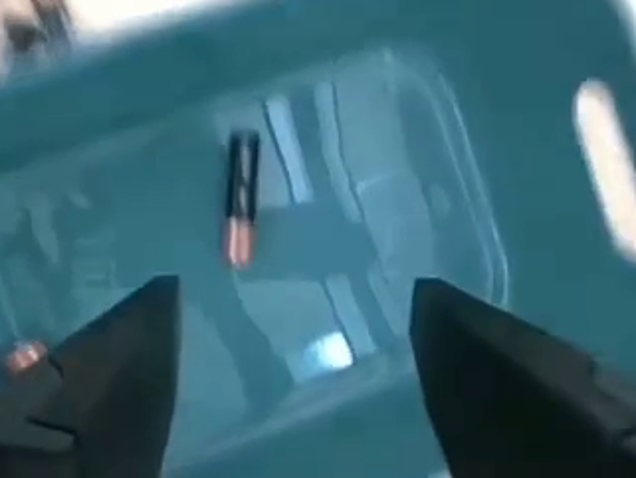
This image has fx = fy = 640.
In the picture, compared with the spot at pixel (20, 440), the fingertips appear higher.
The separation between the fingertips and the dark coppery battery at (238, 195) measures 10.9 centimetres.
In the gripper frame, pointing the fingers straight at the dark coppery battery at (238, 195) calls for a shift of 1.2 centimetres to the left and 2.3 centimetres down.
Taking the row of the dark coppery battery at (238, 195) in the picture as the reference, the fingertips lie below it.
